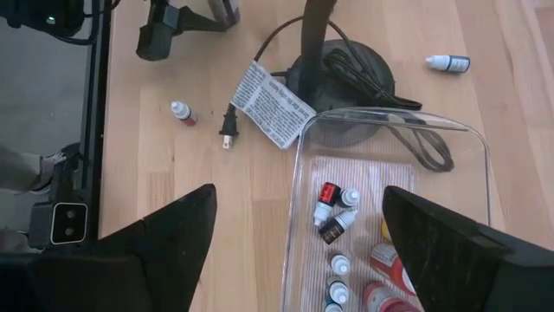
Relative to the end effector, the printed paper tag near (x=273, y=107) falls on the left.
The axial distance from the jaws to the printed paper tag near (x=273, y=107) is 216mm.
